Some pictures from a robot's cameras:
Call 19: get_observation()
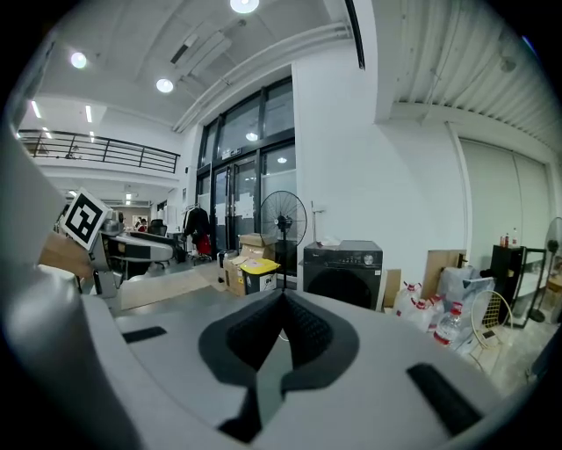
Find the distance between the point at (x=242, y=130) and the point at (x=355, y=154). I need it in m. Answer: 3.04 metres
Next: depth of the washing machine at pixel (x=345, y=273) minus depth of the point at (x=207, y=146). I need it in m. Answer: -2.90 metres
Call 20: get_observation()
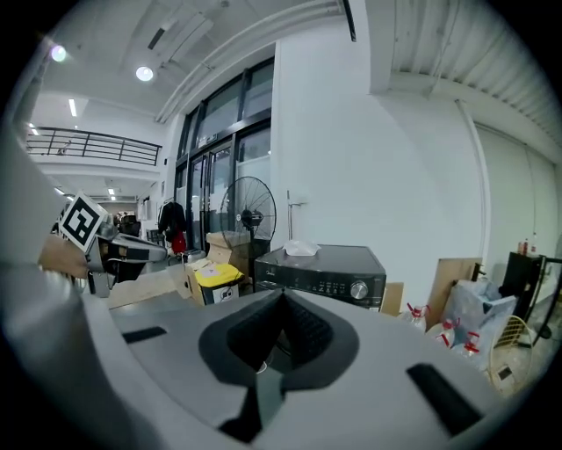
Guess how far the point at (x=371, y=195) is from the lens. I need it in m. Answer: 1.04 metres
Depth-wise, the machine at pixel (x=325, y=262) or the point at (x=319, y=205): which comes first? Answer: The machine at pixel (x=325, y=262)
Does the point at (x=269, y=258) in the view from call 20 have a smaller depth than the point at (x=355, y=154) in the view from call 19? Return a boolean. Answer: True
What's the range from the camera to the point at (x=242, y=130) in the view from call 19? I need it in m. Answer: 3.05 metres
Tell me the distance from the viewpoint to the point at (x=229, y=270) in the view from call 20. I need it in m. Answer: 1.21 metres
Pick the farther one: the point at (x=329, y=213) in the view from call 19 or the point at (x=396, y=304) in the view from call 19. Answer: The point at (x=329, y=213) in the view from call 19
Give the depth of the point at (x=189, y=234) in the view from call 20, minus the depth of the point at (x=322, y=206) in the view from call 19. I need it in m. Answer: 1.20 metres
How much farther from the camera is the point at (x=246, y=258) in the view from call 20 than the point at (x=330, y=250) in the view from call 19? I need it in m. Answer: 0.87 metres
